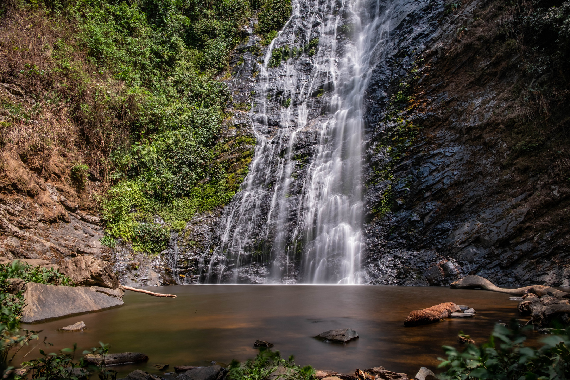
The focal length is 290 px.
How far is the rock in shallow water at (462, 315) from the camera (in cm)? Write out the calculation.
Edges: (450, 314), (474, 314)
Real size ≈ 39.2 cm
Apparent size = 474 - 450 = 24 px
Depth = focal length × real size / apparent size = 290 × 39.2 / 24 = 473.7 cm
